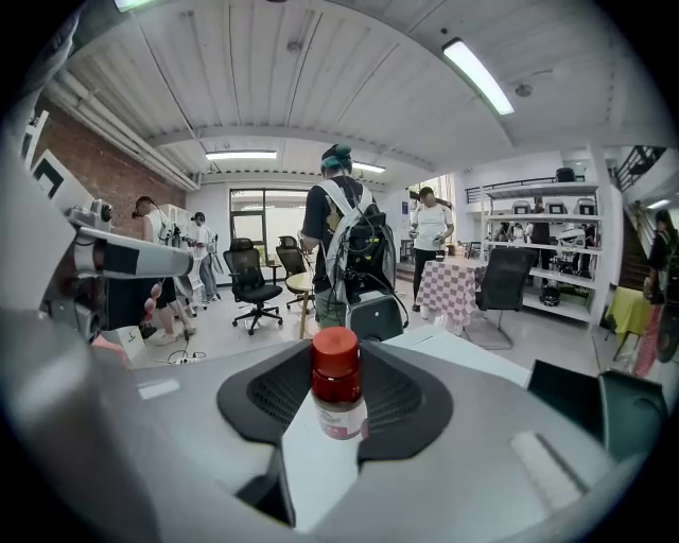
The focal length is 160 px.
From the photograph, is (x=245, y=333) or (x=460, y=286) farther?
(x=245, y=333)

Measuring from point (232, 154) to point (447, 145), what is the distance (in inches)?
148.34

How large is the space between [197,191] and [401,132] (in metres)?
4.790

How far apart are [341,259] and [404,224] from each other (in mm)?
5033

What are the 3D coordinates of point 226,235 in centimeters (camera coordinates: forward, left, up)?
(363.9, 287.3, 76.9)

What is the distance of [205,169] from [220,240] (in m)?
1.808

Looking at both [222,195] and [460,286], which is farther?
[222,195]

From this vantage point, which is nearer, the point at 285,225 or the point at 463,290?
the point at 463,290

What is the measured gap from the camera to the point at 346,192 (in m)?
0.765

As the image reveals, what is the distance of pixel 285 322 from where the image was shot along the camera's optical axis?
77.93 inches

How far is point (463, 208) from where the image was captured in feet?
16.062

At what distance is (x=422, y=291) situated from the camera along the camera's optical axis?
187.7cm

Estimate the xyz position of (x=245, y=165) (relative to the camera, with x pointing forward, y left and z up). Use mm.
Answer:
(3097, 2149, 2334)

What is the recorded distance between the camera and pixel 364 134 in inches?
89.75

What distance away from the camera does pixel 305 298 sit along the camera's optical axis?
130.9 centimetres

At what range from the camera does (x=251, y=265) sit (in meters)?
2.099

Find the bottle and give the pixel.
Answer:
[340,407]

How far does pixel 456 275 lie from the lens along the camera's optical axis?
1416mm
